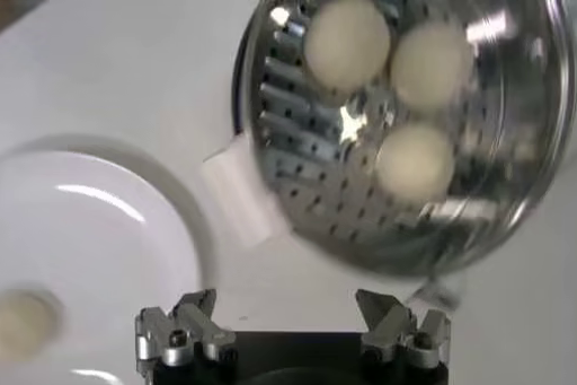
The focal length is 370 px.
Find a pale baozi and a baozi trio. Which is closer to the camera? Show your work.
Pale baozi: at (17, 322), depth ≈ 43.4 cm
Baozi trio: at (432, 66), depth ≈ 32.5 cm
Compare the depths: 32.5 < 43.4
Closer: baozi trio
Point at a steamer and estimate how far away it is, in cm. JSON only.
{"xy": [536, 158], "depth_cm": 33.7}
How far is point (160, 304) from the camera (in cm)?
48.3
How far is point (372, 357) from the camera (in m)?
0.149
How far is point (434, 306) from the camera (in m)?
0.573
